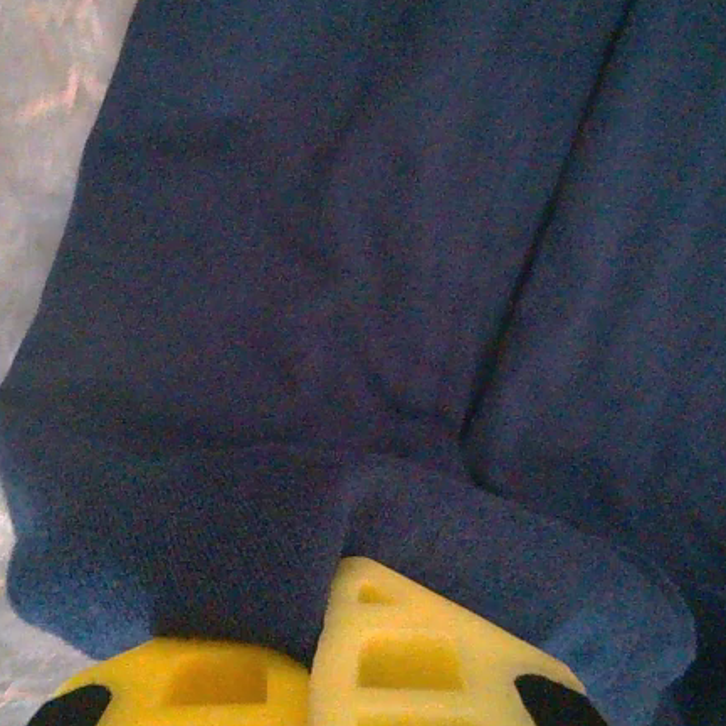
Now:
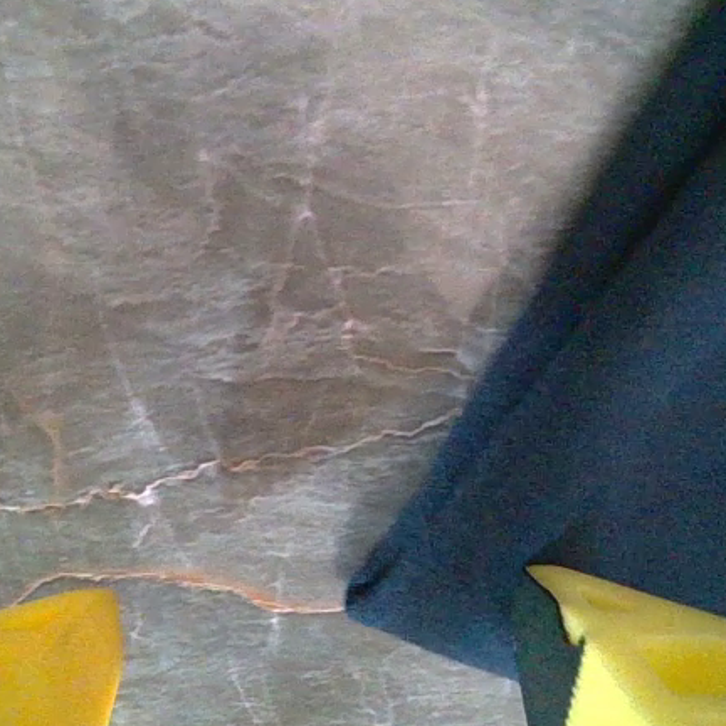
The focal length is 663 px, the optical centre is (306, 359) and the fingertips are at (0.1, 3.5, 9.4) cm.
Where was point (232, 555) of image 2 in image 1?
out of view
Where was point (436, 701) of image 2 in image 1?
[42, 655]
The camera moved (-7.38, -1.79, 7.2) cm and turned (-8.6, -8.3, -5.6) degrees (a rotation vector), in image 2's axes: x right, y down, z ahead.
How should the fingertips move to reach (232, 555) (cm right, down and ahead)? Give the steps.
Match in image 1: out of view, so can't triangulate
Depth by eye ~ 10.4 cm
Right of the camera = (x - centre x) * depth / focal length = (232 - 306) * 10.4 / 663 = -1.2 cm
Down from the camera = (y - centre y) * depth / focal length = (555 - 359) * 10.4 / 663 = 3.1 cm
From the fingertips = (right, down, depth) - fingertips = (-1.2, 3.1, 10.4) - (0.1, 3.5, 9.4) = (-1.3, -0.4, 1.0) cm
Between the fingers? maybe
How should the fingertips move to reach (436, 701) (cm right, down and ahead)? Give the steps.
Match in image 1: (42, 655)
Lens distortion: small
Without the rotation = (42, 655) rotated by (8.6, 8.3, 5.6) degrees = (138, 512)
Parallax in x = 138 - 436 = -298 px
Pixels from centre = 138 - 306 = -168 px
Depth = (focal length * move right - pixels from centre * move ahead) / parallax = (663 * (-7.38) - (-168) * 7.2) / (-298) = (-4892.94 - (-1209.6)) / (-298) = -3683.34 / (-298) = 12.4 cm
Right of the camera = (x - centre x) * depth / focal length = (436 - 306) * 12.4 / 663 = 2.4 cm
Down from the camera = (y - centre y) * depth / focal length = (701 - 359) * 12.4 / 663 = 6.4 cm
From the fingertips = (right, down, depth) - fingertips = (2.4, 6.4, 12.4) - (0.1, 3.5, 9.4) = (2.3, 2.9, 3.0) cm
Between the fingers? no
